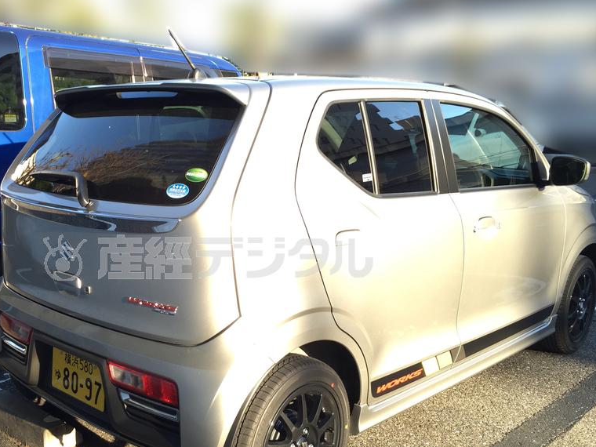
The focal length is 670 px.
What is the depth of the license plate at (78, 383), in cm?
237.4
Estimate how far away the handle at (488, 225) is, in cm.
284.8
